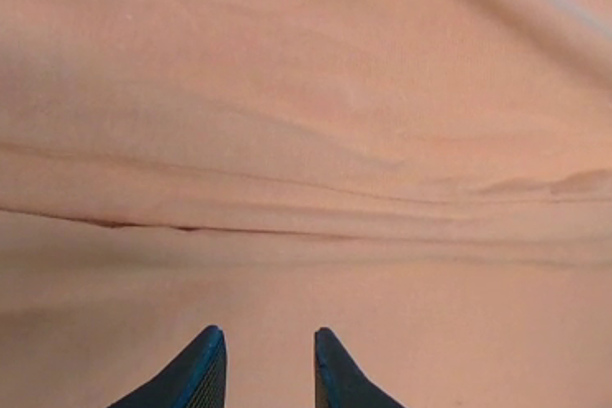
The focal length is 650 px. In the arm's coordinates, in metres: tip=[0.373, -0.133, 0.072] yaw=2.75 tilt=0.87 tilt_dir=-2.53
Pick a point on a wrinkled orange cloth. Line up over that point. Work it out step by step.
Wrinkled orange cloth: at (99, 106)
Spot straight below the gripper: (173, 294)
Offset right in the picture ≈ -0.019 m
Offset up in the picture ≈ 0.055 m
Picture right, in the arm's axes = (cos(yaw), sin(yaw)) = (cos(2.75), sin(2.75)) = (-0.924, 0.382)
Picture up, in the arm's axes = (-sin(yaw), cos(yaw)) = (-0.382, -0.924)
Move = offset right × picture right + offset up × picture up = -0.019 × (-0.924, 0.382) + 0.055 × (-0.382, -0.924) = (-0.003, -0.058) m
Goal = tip + move = (0.373, -0.133) + (-0.003, -0.058) = (0.370, -0.191) m
Distance to move = √((-0.003)² + (-0.058)²) = 0.058 m
Lined up already (within 0.02 m)? 0.058 ≥ 0.02, so no
